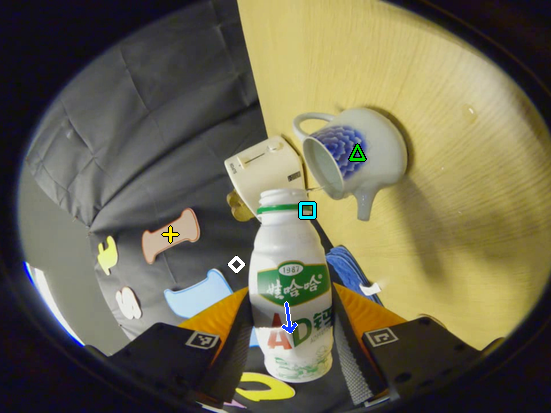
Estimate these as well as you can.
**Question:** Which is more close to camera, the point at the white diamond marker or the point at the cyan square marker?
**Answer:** The point at the cyan square marker.

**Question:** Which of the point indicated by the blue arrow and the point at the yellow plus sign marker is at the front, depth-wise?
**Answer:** The point indicated by the blue arrow.

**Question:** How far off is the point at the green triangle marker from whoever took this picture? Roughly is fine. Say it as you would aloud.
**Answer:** One hundred millimetres.

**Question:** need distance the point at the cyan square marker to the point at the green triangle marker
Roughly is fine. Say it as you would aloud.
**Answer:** Fifty-two millimetres.

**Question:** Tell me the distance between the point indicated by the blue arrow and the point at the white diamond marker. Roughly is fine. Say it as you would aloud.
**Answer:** Five hundred ten millimetres.

